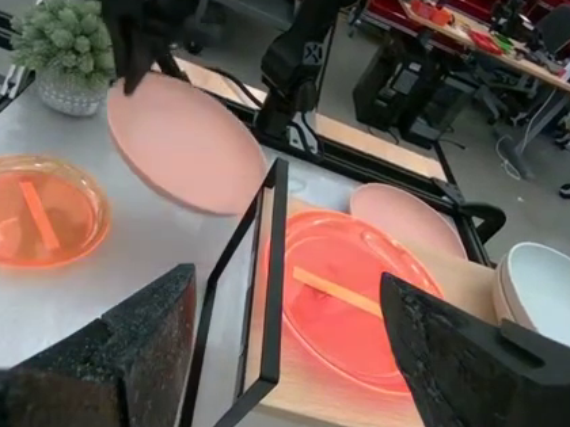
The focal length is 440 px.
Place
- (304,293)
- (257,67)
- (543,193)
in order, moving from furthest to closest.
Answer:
(543,193), (257,67), (304,293)

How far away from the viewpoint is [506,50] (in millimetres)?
2853

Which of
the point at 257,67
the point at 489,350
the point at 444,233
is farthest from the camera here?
the point at 257,67

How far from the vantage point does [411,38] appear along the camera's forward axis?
115.06 inches

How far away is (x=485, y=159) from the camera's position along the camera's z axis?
125.87 inches

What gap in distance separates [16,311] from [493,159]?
3.379m

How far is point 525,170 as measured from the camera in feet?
10.769

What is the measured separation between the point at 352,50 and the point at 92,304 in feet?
12.506

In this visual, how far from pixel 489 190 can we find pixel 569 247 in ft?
1.758

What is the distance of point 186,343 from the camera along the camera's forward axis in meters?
0.095

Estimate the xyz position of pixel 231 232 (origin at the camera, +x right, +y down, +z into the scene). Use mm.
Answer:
(-67, 23, 539)

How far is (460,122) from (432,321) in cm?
375.9

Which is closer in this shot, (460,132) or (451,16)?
(451,16)

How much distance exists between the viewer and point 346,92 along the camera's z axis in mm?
3119

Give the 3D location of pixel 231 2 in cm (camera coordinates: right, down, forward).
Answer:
(-33.0, -129.5, 264.7)

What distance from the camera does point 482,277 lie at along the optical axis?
0.421 m

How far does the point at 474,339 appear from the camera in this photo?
7.3cm

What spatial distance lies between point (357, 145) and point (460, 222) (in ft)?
0.735

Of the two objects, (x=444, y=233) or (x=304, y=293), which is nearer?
(x=304, y=293)

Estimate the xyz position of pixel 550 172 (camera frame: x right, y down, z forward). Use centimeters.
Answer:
(197.9, -30.8, 351.6)

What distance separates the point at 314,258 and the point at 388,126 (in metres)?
2.787

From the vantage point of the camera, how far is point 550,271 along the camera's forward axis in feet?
1.458

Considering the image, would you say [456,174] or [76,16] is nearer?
[76,16]
